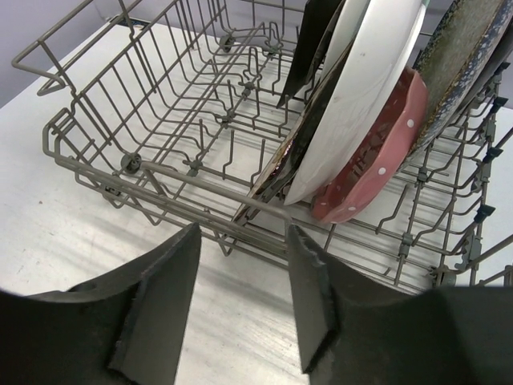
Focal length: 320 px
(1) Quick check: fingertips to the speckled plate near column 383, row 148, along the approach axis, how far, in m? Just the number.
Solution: 0.12
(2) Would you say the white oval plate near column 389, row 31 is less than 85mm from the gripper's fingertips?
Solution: no
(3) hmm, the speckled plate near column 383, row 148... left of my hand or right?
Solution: right
